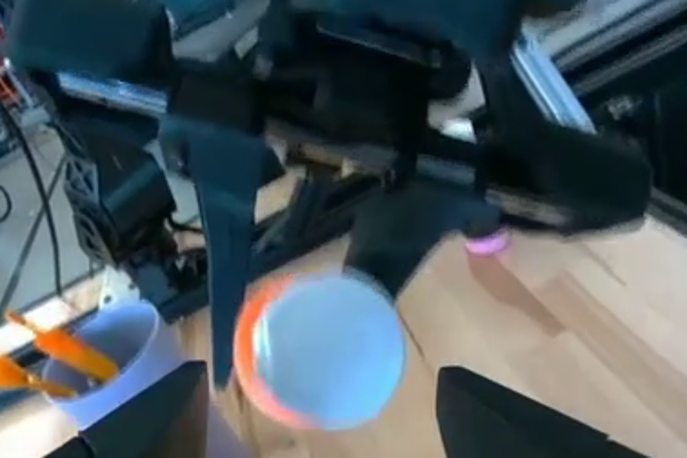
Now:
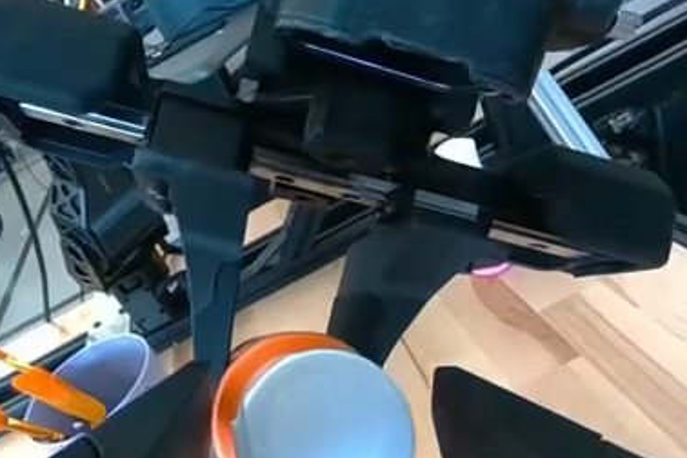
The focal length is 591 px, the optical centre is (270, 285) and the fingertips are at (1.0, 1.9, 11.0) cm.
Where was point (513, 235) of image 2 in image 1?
[506, 195]
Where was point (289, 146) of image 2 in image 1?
[300, 115]
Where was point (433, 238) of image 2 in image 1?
[434, 200]
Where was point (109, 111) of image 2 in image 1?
[139, 82]
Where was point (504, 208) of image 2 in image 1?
[497, 173]
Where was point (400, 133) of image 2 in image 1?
[400, 103]
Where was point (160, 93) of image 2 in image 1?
[182, 70]
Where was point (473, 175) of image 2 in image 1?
[469, 145]
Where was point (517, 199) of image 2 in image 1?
[508, 165]
